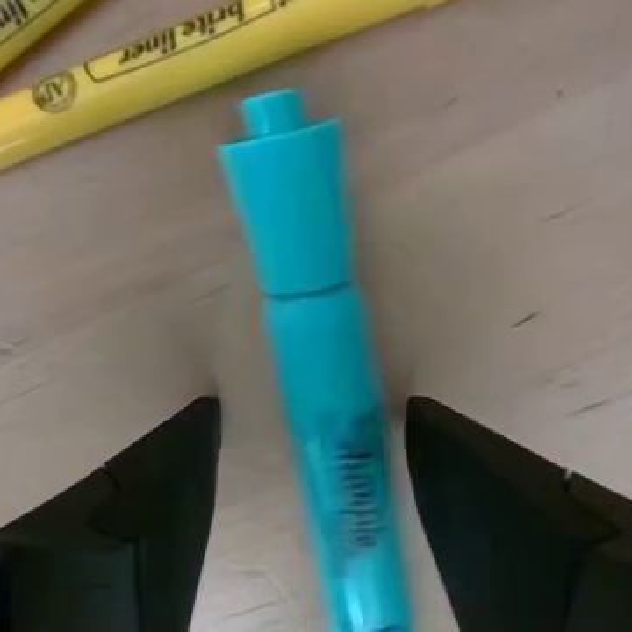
<question>In the wrist cam, what up/down offset separates the end effector's pointing axis from the teal marker near (311, 334), in cm? Positive means up.</question>
<answer>2</answer>
